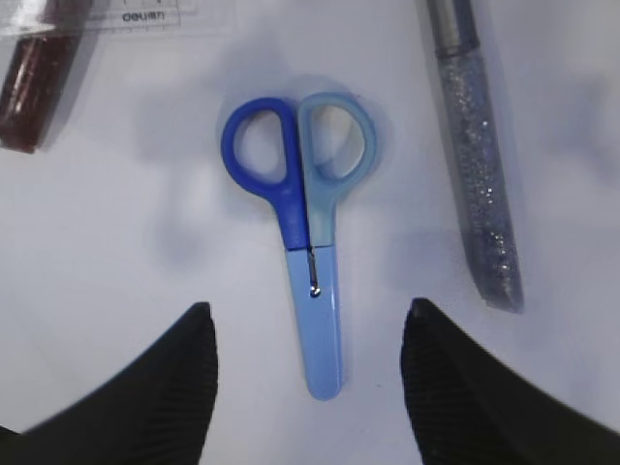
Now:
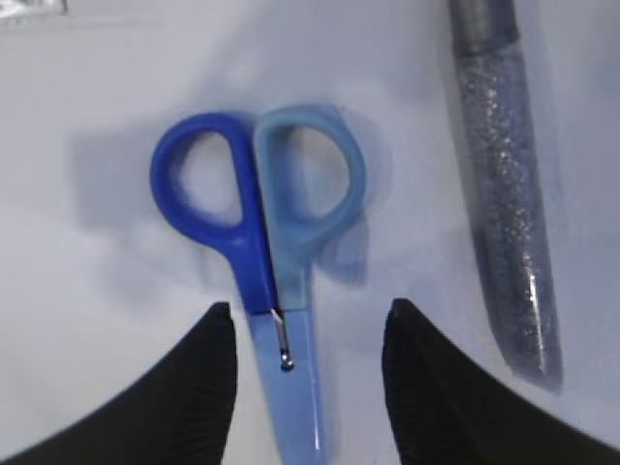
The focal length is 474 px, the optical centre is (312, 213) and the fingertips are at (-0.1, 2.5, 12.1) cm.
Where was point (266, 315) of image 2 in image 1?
[301, 251]
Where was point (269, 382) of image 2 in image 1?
[300, 306]
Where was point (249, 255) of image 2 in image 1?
[290, 203]
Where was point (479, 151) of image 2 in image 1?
[455, 123]
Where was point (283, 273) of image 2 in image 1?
[315, 216]
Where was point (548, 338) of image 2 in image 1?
[511, 267]
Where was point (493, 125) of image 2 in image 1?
[464, 104]
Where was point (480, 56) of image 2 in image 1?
[454, 57]
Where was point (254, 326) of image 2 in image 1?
[290, 261]
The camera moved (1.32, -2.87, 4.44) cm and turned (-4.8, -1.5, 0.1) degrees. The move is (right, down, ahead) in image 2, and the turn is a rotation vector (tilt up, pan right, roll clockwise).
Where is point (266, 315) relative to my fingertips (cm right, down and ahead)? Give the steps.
Match in image 1: (301, 251)
Lens distortion: small
Without the rotation = (301, 251) rotated by (4.8, 1.5, -0.1) degrees = (313, 211)
Shift in y = 211 − 315 = -104 px
Pixels from centre = 211 − 213 = -2 px
Depth = (focal length × move down − pixels from centre × move ahead) / shift = (474 × (-2.87) − (-2) × 4.44) / (-104) = (-1360.38 − (-8.88)) / (-104) = -1351.5 / (-104) = 13.0 cm
Right of the camera = (x − centre x) × depth / focal length = (266 − 312) × 13.0 / 474 = -1.3 cm
Down from the camera = (y − centre y) × depth / focal length = (315 − 213) × 13.0 / 474 = 2.8 cm
Offset = (right, down, depth) − fingertips = (-1.3, 2.8, 13.0) − (-0.1, 2.5, 12.1) = (-1.2, 0.3, 0.9) cm
Is that point where the fingertips would close? maybe
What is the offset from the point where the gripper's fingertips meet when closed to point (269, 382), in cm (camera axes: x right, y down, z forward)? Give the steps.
Match in image 1: (300, 306)
Lens distortion: small
Without the rotation = (300, 306) rotated by (4.8, 1.5, -0.1) degrees = (313, 265)
Shift in y = 265 − 382 = -117 px
Pixels from centre = 265 − 213 = 52 px
Depth = (focal length × move down − pixels from centre × move ahead) / shift = (474 × (-2.87) − 52 × 4.44) / (-117) = (-1360.38 − 230.88) / (-117) = -1591.26 / (-117) = 13.6 cm
Right of the camera = (x − centre x) × depth / focal length = (269 − 312) × 13.6 / 474 = -1.2 cm
Down from the camera = (y − centre y) × depth / focal length = (382 − 213) × 13.6 / 474 = 4.8 cm
Offset = (right, down, depth) − fingertips = (-1.2, 4.8, 13.6) − (-0.1, 2.5, 12.1) = (-1.1, 2.3, 1.5) cm
Is that point where the fingertips would close? no
